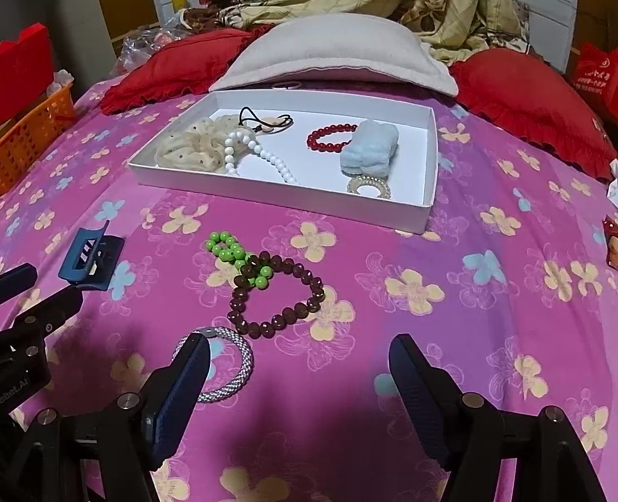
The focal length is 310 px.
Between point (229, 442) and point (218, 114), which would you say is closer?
point (229, 442)

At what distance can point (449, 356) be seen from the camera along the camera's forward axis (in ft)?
0.601

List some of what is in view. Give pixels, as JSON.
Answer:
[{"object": "brown bead bracelet", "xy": [278, 300]}, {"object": "silver ring bracelet", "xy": [226, 370]}, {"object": "clear coil tie", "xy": [369, 189]}, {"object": "white tray", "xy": [425, 205]}, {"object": "green bead bracelet", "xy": [238, 256]}]

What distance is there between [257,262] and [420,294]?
125mm

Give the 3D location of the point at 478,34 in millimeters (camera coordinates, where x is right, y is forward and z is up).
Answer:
(587, 726, 739)

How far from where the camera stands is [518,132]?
36.7 centimetres

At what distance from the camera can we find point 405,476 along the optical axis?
0.449 feet

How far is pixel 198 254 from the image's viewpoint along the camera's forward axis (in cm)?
25.4

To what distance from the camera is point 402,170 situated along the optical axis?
1.018ft

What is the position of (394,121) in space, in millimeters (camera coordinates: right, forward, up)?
(118, 378, 176)

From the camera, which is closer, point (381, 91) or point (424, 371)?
point (424, 371)

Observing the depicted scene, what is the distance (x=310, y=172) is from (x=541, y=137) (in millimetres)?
374

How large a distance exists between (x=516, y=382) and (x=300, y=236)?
0.206 metres

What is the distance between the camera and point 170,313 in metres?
0.218

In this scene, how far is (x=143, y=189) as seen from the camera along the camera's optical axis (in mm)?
326

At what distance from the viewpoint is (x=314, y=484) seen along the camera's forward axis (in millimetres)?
138

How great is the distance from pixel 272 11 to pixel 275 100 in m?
0.595

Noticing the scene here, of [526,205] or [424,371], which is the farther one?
[526,205]
